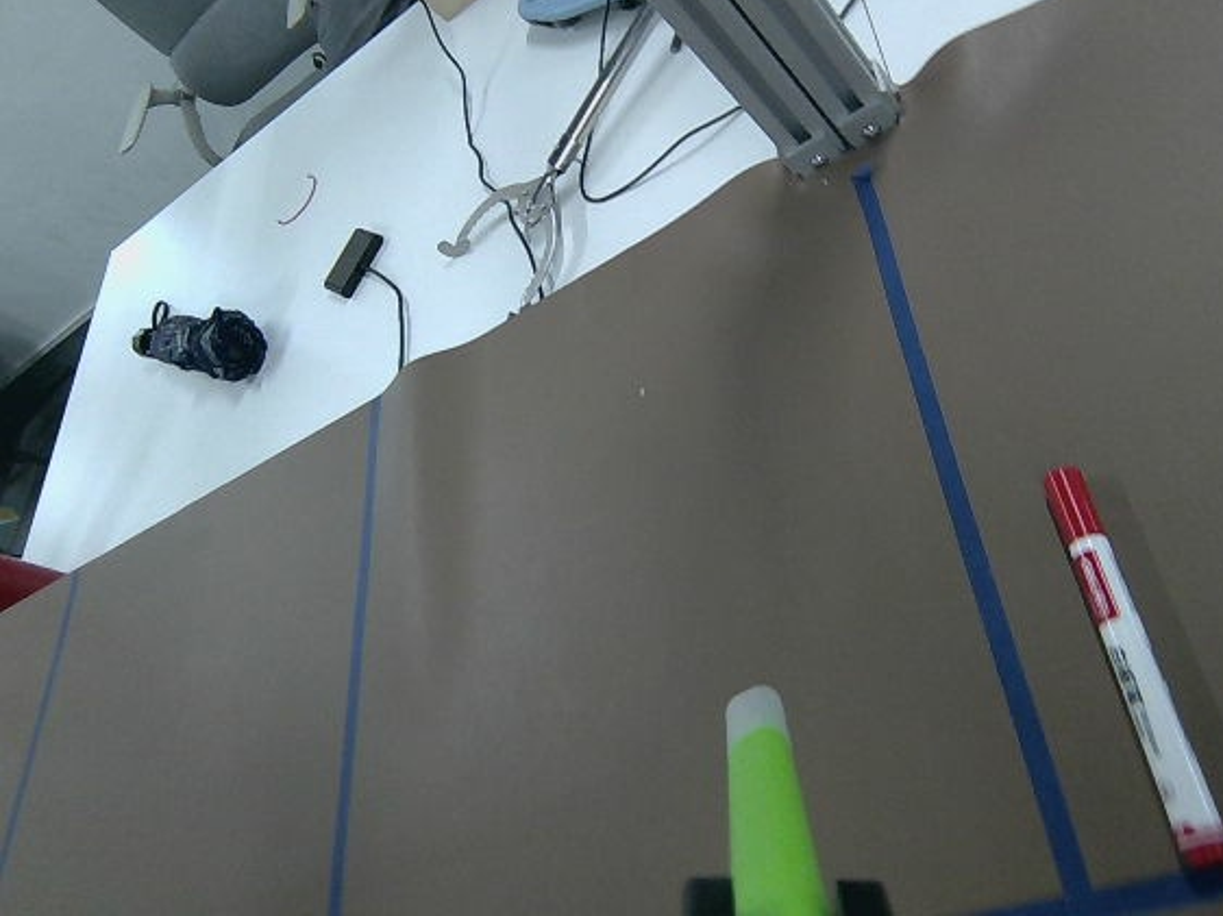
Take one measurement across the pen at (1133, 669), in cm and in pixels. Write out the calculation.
Physical size ≈ 15.1 cm
Edges: (1053, 470), (1214, 872)
Apparent size = √((1214 − 1053)² + (872 − 470)²) = 433 px
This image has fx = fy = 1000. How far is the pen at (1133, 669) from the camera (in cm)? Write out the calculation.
Depth = focal length × physical size / apparent size = 1000 × 15.1 / 433 = 34.9 cm
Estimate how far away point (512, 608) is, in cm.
57.3
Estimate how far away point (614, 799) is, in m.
0.480
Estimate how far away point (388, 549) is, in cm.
66.2
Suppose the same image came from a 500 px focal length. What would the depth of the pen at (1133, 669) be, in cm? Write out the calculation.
Depth = focal length × physical size / apparent size = 500 × 15.1 / 433 = 17.4 cm
